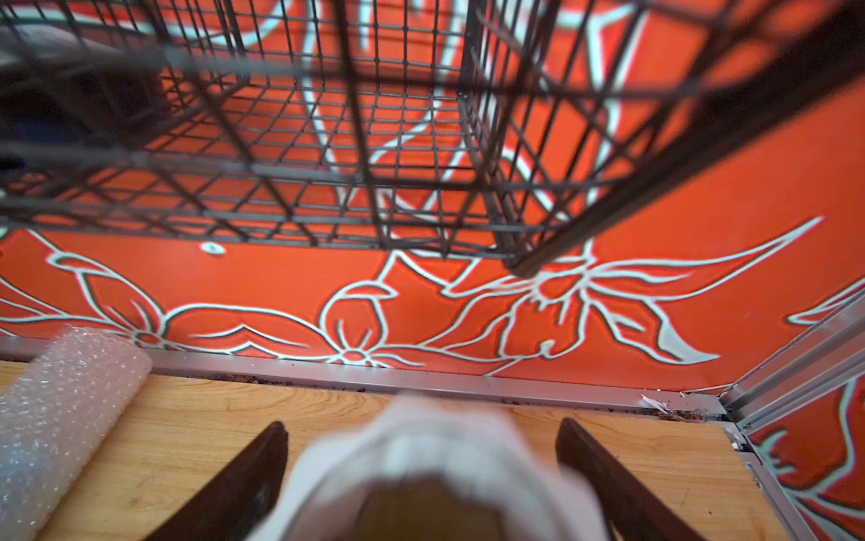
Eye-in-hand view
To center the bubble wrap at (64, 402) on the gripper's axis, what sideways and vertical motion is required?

left by 28.3cm / down by 11.0cm

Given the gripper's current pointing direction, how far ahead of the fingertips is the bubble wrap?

roughly 10.2cm

